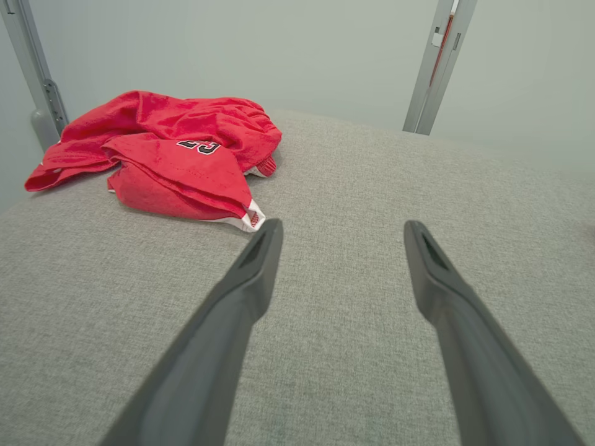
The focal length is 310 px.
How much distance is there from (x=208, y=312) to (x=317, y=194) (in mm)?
225

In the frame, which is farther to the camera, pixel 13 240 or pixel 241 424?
pixel 13 240

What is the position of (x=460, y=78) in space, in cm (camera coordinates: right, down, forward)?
(38.2, -34.2, 65.6)

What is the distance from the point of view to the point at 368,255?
0.236 metres

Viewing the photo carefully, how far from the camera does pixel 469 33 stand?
0.600 metres

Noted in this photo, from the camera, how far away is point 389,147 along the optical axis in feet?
1.268

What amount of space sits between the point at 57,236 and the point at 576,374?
380 mm

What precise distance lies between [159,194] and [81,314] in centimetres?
9.6

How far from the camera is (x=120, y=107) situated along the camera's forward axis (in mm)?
318

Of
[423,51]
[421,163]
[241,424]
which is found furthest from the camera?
[423,51]

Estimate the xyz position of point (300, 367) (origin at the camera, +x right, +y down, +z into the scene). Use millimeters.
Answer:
(2, 84, 179)

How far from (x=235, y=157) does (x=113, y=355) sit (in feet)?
0.562

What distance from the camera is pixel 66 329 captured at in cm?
19.2

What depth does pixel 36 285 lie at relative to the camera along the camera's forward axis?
0.212 m

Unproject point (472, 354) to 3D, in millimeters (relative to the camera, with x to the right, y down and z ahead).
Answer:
(36, 28, 59)

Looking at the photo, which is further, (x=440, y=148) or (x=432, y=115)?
(x=432, y=115)

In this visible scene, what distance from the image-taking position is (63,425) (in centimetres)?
16.0

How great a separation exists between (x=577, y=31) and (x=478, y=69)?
8.28 inches

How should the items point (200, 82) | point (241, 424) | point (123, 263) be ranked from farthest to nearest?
point (200, 82)
point (123, 263)
point (241, 424)

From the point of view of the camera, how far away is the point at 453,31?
1.990 ft

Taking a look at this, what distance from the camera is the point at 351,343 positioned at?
0.188 meters

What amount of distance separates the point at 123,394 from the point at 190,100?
1.071 ft

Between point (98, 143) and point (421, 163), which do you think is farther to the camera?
point (421, 163)
